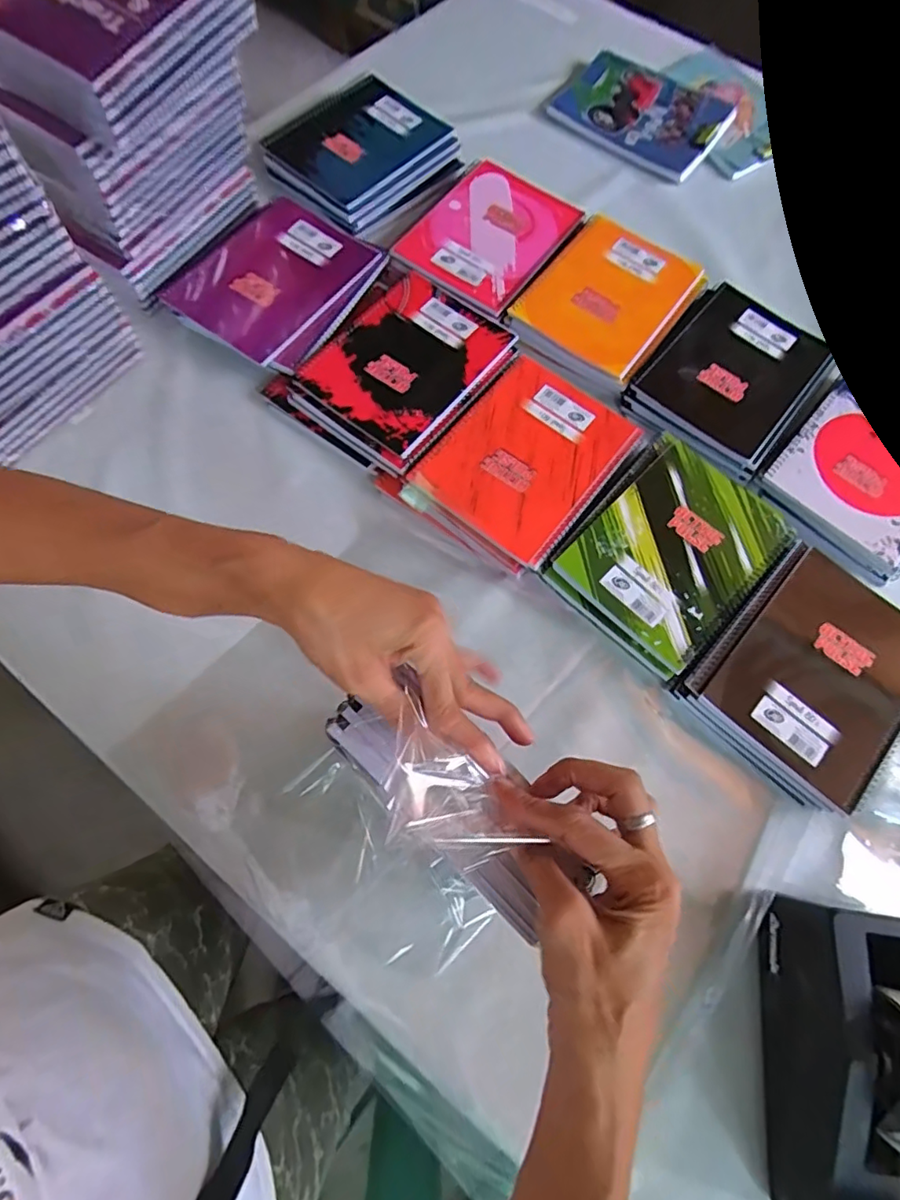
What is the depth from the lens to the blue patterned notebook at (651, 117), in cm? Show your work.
Opposite edges: (569, 78), (713, 148)
Real size across the view ≈ 22.2 cm
Apparent size = √((713 − 569)² + (148 − 78)²) = 160 px
Focal length ≈ 550 px
Depth = focal length × real size ÷ apparent size = 550 × 22.2 ÷ 160 = 76.3 cm
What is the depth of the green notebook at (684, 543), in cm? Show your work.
Opposite edges: (748, 488), (617, 639)
Real size across the view ≈ 19.1 cm
Apparent size = √((748 − 617)² + (639 − 488)²) = 200 px
Depth = focal length × real size ÷ apparent size = 550 × 19.1 ÷ 200 = 52.5 cm
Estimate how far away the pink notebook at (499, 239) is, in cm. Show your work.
Opposite edges: (533, 184), (443, 289)
Real size across the view ≈ 16.4 cm
Apparent size = √((533 − 443)² + (289 − 184)²) = 138 px
Depth = focal length × real size ÷ apparent size = 550 × 16.4 ÷ 138 = 65.4 cm
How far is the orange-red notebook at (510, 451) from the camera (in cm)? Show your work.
Opposite edges: (571, 383), (449, 533)
Real size across the view ≈ 19.3 cm
Apparent size = √((571 − 449)² + (533 − 383)²) = 193 px
Depth = focal length × real size ÷ apparent size = 550 × 19.3 ÷ 193 = 55.0 cm
